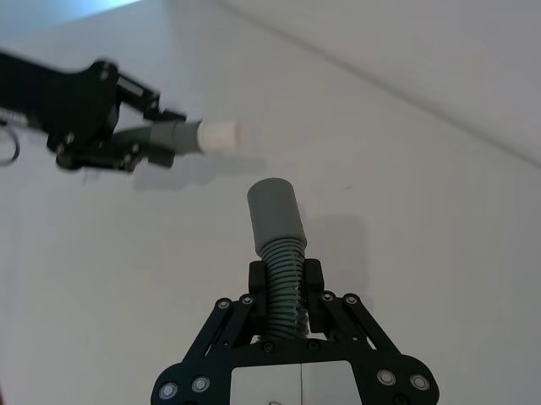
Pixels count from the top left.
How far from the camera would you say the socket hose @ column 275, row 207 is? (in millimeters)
178
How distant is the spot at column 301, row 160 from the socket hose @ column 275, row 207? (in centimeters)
20
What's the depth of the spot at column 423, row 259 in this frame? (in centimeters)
30
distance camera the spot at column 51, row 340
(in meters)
0.29
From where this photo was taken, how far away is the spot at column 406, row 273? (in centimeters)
29
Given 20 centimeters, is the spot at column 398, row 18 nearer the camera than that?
No.
